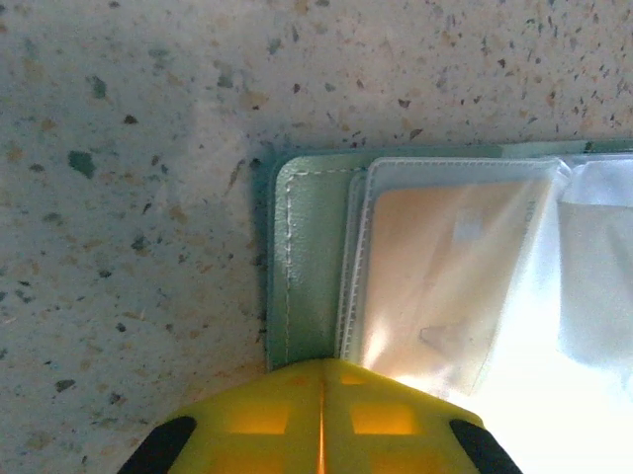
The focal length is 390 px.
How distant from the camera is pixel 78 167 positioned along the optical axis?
0.060 meters

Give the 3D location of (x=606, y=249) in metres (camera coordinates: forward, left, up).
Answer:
(0.124, -0.095, -0.004)

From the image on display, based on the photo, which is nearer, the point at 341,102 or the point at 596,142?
the point at 341,102

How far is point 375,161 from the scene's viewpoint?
0.080 meters

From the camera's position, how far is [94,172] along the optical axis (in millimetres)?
61

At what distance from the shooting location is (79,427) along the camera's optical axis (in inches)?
2.84

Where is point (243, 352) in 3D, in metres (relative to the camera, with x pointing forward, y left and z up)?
(0.084, 0.016, -0.025)

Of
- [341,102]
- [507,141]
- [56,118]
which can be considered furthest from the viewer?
[507,141]

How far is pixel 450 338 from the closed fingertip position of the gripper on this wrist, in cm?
3.9

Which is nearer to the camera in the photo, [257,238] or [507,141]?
[257,238]

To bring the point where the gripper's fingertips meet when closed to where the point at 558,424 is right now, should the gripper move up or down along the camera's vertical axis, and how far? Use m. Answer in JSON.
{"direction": "down", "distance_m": 0.044}

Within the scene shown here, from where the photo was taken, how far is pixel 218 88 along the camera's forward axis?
6.6cm

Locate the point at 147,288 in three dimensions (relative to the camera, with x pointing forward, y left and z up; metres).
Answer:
(0.071, 0.031, -0.010)

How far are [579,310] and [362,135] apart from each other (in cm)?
10.6

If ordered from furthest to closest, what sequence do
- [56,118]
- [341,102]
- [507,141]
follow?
[507,141] → [341,102] → [56,118]

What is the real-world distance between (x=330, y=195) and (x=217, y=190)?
2.3cm

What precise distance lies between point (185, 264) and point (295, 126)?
0.110 feet

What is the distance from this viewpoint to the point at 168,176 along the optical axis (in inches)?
2.63

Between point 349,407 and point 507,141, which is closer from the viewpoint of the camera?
point 349,407

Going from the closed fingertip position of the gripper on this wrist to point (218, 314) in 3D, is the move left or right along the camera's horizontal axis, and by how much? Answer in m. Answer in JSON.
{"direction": "left", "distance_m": 0.021}

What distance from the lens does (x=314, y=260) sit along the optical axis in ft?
0.269

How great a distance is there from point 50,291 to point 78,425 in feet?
0.091

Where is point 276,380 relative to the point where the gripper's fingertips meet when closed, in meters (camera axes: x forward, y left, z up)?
(-0.016, 0.009, 0.005)

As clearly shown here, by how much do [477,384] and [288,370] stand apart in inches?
2.79

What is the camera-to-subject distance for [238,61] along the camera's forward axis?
0.066 metres

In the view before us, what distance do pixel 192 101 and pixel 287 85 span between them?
18 mm

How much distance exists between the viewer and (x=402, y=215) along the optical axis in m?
0.087
